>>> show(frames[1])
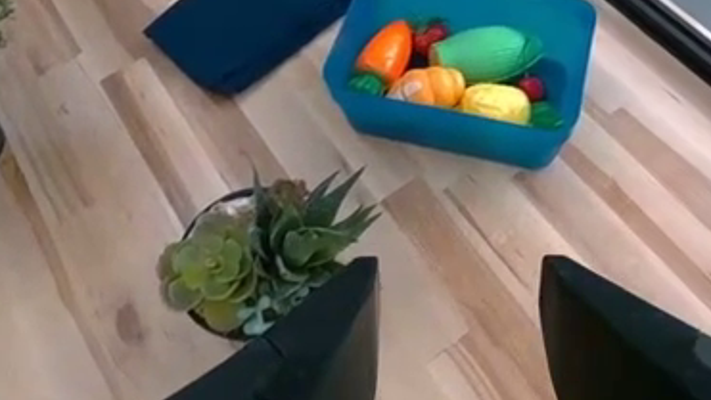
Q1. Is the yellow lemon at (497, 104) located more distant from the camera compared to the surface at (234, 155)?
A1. No

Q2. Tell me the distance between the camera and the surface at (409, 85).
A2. Roughly 0.459 m

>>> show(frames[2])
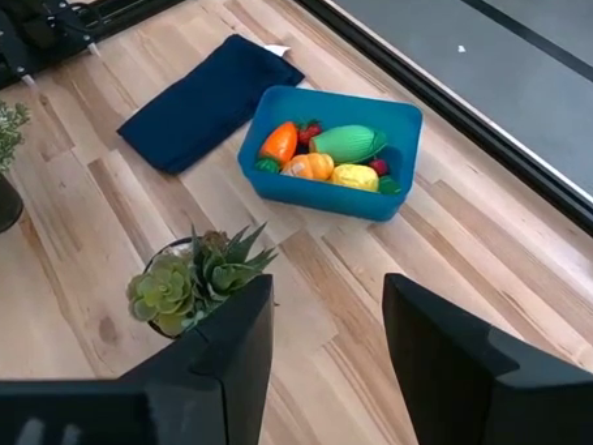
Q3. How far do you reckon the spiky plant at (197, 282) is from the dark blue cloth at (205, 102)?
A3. Roughly 0.300 m

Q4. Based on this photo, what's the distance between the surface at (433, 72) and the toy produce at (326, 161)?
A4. Roughly 1.552 m

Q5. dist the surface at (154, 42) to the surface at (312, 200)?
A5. Roughly 0.400 m

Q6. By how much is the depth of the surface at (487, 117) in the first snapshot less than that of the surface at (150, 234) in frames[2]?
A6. 0.074 m

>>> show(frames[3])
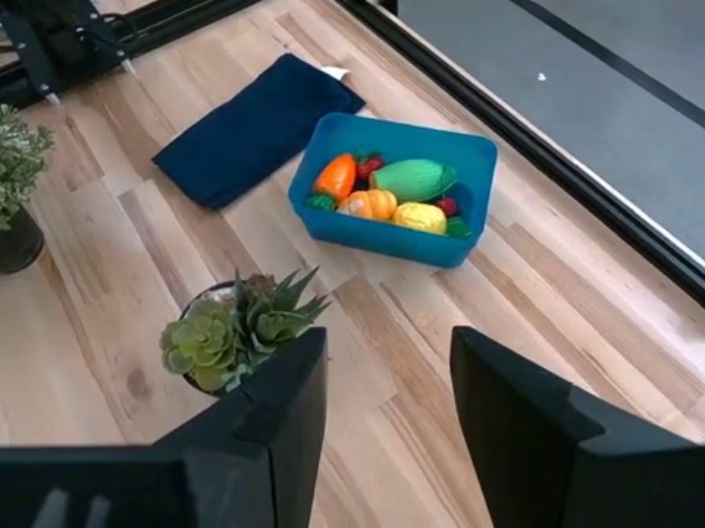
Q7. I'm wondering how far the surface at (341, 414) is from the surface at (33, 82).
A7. Roughly 0.588 m

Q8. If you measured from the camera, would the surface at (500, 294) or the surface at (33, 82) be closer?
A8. The surface at (500, 294)

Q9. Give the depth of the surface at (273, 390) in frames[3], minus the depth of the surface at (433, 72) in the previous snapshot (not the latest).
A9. -1.729 m

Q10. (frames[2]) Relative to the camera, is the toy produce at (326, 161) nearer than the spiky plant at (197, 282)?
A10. No

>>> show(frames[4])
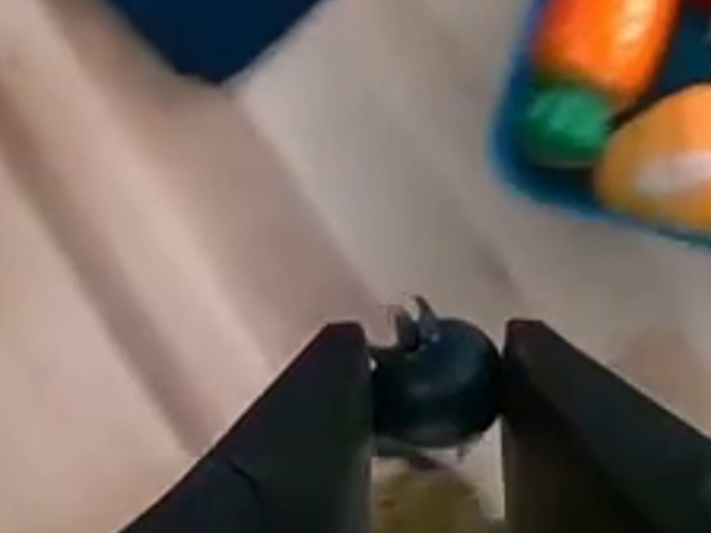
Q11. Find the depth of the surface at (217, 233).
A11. Roughly 0.374 m

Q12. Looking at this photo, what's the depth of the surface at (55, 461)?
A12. Roughly 0.379 m

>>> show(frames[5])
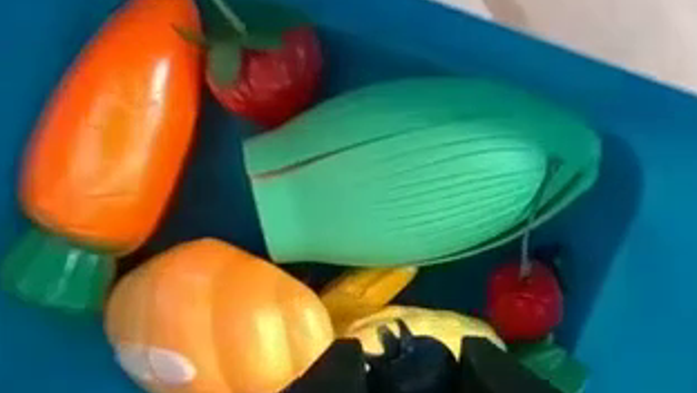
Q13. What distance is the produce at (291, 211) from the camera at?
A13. Roughly 0.179 m

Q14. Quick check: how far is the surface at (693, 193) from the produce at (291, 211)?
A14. Roughly 0.104 m

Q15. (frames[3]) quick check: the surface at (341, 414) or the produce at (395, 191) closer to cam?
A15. The surface at (341, 414)

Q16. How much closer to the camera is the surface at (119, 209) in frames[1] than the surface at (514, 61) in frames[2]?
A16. 1.299 m

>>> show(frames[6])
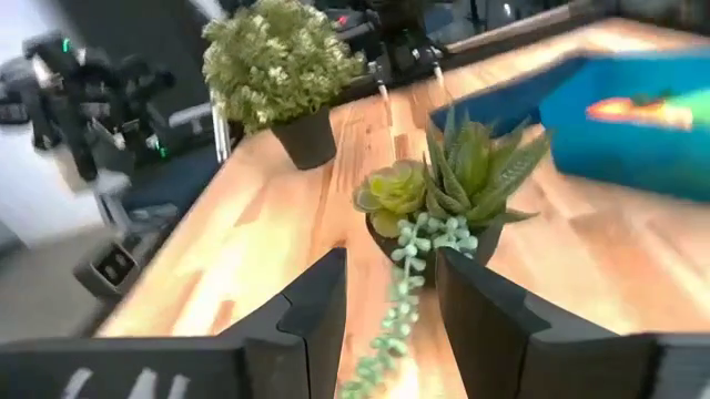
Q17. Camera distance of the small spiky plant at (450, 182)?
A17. Roughly 0.213 m

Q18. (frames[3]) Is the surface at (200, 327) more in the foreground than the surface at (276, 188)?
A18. Yes

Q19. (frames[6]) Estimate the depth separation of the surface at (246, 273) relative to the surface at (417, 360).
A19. Roughly 0.135 m

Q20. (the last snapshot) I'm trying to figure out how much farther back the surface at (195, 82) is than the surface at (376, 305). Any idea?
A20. Roughly 2.433 m

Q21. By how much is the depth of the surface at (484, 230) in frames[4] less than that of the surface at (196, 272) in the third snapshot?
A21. 0.130 m

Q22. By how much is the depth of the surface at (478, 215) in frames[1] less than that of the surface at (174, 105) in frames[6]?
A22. 2.196 m

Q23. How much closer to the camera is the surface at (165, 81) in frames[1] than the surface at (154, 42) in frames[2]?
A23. 0.104 m

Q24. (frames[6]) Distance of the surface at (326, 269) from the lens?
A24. Roughly 0.088 m

